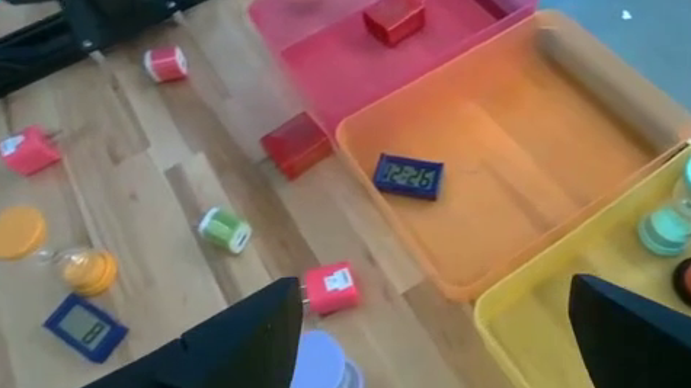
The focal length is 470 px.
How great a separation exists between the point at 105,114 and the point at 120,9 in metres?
0.136

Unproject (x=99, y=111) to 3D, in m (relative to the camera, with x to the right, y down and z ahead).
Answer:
(-0.277, -0.093, 0.571)

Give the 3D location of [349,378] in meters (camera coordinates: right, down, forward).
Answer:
(0.004, 0.136, 0.343)

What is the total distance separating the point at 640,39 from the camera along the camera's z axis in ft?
5.084

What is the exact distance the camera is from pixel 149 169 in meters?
0.517

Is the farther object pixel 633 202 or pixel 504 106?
pixel 504 106

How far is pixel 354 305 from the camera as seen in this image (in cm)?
40.3

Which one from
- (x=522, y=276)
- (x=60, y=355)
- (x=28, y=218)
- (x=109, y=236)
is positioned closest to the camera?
(x=522, y=276)

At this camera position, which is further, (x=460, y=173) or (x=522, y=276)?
(x=460, y=173)

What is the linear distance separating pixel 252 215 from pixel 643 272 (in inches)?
14.06

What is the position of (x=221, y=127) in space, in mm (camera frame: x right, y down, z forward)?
(-131, -72, 529)

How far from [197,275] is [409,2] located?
0.369 metres

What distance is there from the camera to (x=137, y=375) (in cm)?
6.5

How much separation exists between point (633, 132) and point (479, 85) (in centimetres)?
15.7

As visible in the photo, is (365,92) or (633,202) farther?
(365,92)

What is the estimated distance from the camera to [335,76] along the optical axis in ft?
1.764

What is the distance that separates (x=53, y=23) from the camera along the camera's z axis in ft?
2.089

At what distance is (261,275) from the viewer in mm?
435

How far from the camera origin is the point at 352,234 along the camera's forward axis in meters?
0.437

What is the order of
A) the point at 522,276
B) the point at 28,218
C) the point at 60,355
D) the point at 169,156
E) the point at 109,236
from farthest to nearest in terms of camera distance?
the point at 169,156
the point at 109,236
the point at 60,355
the point at 28,218
the point at 522,276

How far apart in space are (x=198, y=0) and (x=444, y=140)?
15.10 inches

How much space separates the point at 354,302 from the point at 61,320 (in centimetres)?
25.8

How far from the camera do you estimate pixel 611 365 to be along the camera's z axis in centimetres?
8.3
